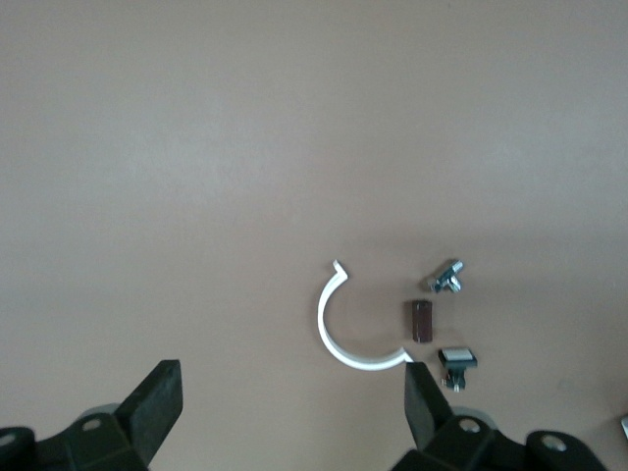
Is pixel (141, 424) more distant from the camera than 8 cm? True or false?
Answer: True.
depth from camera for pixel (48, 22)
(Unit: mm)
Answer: Roughly 547 mm.
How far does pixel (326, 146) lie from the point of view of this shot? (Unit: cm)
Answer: Roughly 56.4 cm.
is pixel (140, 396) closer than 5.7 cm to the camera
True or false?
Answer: False.
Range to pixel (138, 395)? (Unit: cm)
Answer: Roughly 12.1 cm.
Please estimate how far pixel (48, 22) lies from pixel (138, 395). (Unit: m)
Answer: Roughly 0.652 m.
